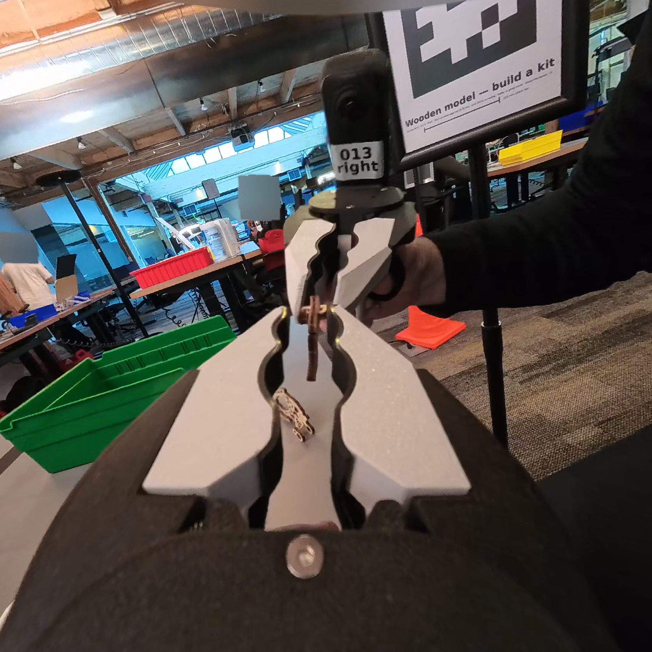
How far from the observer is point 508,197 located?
444.2 centimetres

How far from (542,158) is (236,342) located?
8.231ft

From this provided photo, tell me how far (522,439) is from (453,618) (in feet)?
4.142

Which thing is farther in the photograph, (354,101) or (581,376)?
(581,376)

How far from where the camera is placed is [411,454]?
6.9 cm

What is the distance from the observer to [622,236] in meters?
0.310

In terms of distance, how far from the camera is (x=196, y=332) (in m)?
0.573

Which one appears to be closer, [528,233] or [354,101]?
[354,101]

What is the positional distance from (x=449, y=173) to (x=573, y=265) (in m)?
2.409

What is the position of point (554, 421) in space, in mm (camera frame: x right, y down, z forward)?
(779, 332, 1108)

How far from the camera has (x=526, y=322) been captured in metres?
1.752

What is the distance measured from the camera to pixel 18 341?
223.9 centimetres

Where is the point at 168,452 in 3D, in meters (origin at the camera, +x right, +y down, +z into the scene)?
(-0.035, 0.028, 0.066)

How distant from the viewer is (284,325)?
0.122 meters

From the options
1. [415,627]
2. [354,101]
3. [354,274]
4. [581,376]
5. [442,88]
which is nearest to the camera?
[415,627]

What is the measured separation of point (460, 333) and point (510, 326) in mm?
248

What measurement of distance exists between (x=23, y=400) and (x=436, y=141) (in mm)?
3043

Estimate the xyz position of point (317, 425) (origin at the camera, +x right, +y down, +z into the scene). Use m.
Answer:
(-0.012, 0.119, 0.362)

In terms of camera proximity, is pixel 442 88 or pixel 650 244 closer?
pixel 650 244

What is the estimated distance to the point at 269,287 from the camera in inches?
133.98

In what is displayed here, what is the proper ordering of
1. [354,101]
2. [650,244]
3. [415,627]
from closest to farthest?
[415,627] < [354,101] < [650,244]

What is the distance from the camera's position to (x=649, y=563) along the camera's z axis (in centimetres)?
23.4

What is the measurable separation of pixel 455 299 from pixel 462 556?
1.010 feet
